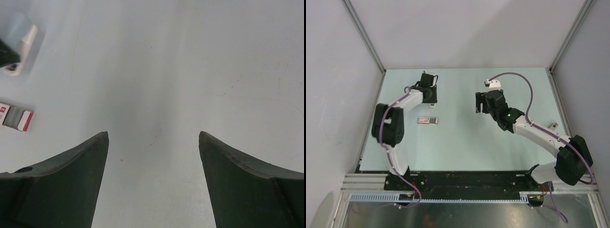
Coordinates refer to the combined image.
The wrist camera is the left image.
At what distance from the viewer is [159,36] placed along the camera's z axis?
37.0 centimetres

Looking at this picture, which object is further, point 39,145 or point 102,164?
point 39,145

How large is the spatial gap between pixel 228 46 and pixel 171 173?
260mm

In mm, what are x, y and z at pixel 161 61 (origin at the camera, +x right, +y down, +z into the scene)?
(19, -101, 357)

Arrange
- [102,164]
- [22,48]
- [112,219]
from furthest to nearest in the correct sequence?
[22,48] > [112,219] > [102,164]

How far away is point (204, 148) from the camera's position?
134mm

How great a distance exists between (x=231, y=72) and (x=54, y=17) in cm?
39.3

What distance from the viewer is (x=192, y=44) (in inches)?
14.15

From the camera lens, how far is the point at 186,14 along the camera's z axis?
14.86 inches

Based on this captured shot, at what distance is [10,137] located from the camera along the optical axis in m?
0.35

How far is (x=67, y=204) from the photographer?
3.21 inches

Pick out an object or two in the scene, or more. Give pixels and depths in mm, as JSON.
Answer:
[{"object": "held stapler", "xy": [21, 40], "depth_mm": 327}, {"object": "block", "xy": [16, 117], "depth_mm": 351}]

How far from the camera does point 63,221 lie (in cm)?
8.2

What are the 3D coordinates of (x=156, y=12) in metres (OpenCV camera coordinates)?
(0.012, -0.213, 0.385)

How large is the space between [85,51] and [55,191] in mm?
358

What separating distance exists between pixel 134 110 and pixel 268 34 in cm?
29.5

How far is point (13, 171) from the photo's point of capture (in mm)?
337

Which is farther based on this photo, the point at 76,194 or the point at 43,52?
the point at 43,52
